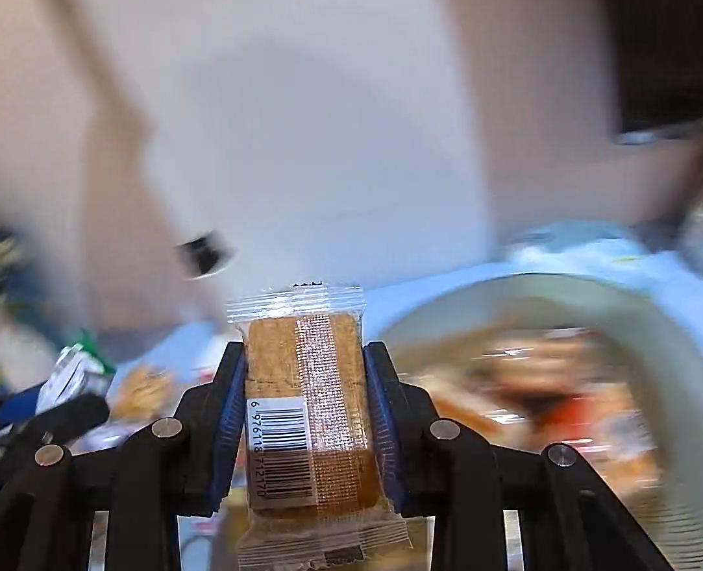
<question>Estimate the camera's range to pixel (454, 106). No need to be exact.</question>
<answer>30 cm</answer>
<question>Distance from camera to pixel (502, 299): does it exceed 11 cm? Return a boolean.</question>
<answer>true</answer>
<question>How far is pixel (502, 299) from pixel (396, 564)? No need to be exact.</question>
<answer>18 cm</answer>
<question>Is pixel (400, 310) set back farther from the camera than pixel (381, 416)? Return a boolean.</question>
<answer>true</answer>
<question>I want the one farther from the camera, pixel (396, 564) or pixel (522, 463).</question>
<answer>pixel (396, 564)</answer>
